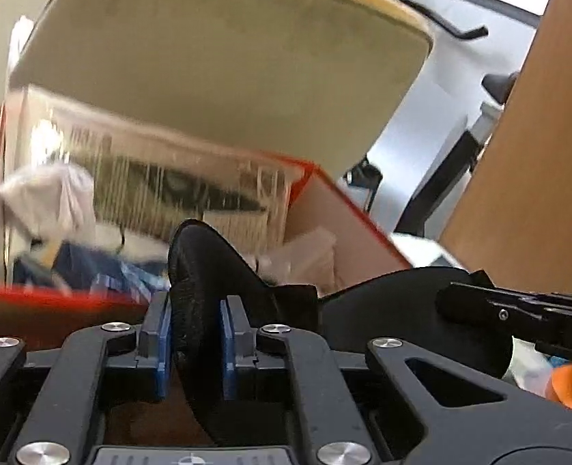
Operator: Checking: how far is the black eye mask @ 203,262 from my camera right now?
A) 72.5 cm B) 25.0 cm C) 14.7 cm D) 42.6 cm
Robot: C
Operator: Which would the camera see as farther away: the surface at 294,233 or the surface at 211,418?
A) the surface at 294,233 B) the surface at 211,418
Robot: A
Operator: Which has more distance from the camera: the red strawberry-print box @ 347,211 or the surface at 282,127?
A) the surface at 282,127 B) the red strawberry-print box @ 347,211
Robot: A
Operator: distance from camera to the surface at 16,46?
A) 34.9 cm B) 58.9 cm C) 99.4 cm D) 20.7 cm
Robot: B
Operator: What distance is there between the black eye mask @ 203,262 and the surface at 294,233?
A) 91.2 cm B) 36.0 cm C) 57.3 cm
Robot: B
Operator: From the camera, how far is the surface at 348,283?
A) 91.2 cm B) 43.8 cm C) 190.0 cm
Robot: B
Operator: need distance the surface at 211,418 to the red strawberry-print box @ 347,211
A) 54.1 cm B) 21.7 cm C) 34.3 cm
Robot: C
